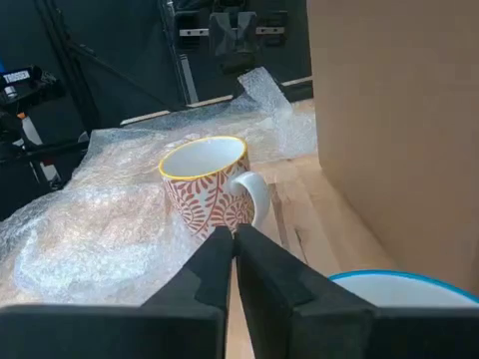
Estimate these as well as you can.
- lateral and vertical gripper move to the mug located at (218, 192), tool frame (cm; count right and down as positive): 0.3, 4.8
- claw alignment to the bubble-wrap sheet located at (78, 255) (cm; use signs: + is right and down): -14.6, 14.5
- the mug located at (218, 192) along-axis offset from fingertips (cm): 15.3
